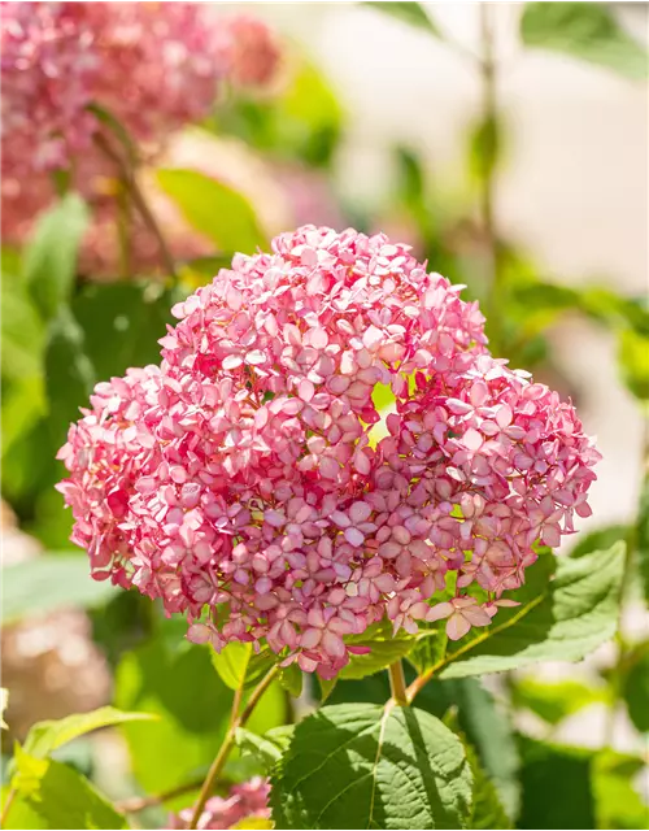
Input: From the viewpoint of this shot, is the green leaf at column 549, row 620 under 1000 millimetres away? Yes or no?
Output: yes
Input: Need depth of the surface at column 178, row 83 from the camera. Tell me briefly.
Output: About 758 millimetres from the camera.
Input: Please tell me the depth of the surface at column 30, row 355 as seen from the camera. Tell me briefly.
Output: 807 millimetres, roughly.
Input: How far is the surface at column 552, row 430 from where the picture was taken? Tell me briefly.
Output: Somewhere near 505 millimetres.
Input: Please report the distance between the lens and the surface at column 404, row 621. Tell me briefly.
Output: That's 496 millimetres.
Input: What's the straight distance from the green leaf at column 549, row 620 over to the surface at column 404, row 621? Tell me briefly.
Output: Somewhere around 82 millimetres.
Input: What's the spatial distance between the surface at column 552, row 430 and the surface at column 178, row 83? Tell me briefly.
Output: The distance is about 311 millimetres.
